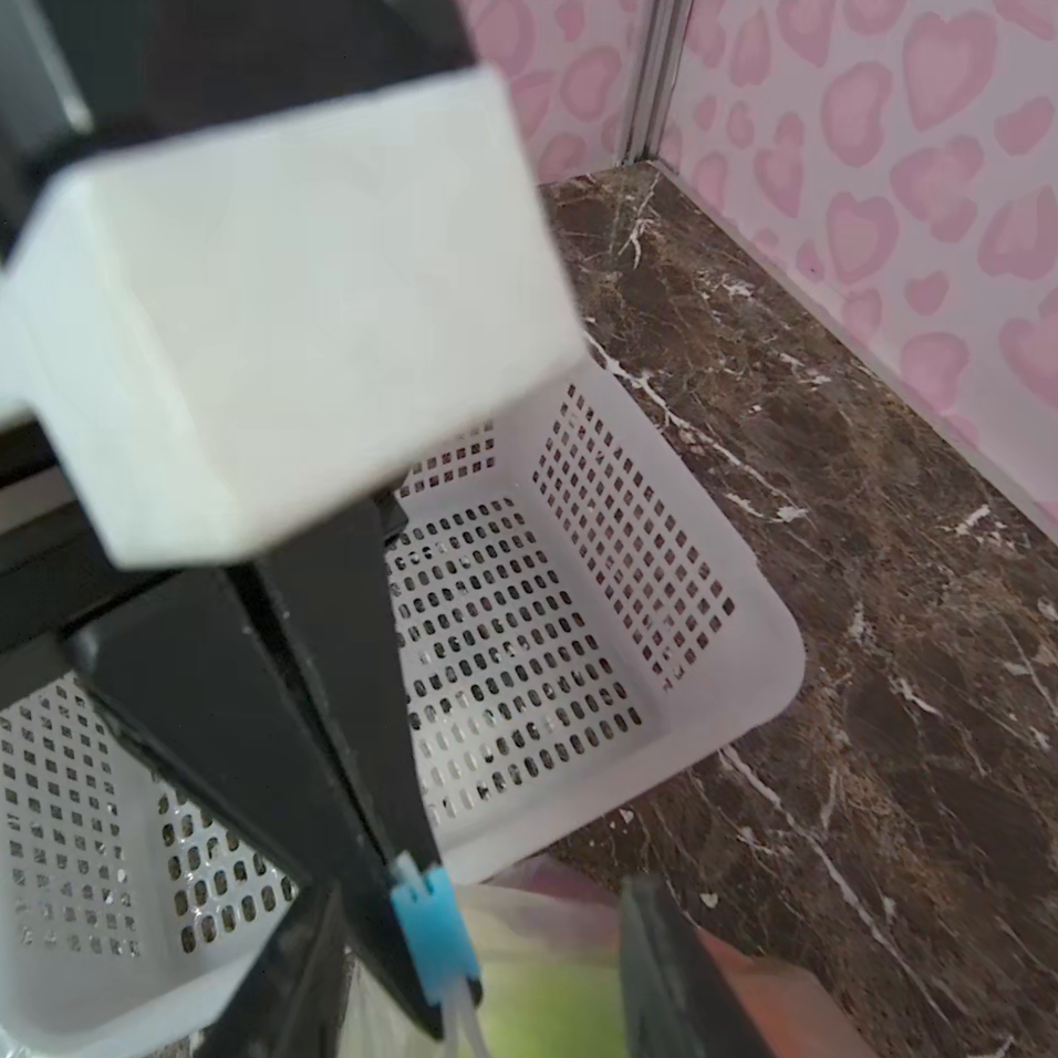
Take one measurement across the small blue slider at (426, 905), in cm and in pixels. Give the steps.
Physical size ≈ 1.9 cm
Edge pixels: (409, 853), (451, 980)
Apparent size = √((451 − 409)² + (980 − 853)²) = 134 px
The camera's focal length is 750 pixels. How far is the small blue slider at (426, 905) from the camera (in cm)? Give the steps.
Distance from the camera = focal length × physical size ÷ apparent size = 750 × 1.9 ÷ 134 = 10.6 cm
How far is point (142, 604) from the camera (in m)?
0.098
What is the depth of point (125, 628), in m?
0.097
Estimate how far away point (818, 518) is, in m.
0.520
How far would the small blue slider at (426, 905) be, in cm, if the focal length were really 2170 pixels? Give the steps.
Distance from the camera = focal length × physical size ÷ apparent size = 2170 × 1.9 ÷ 134 = 30.8 cm
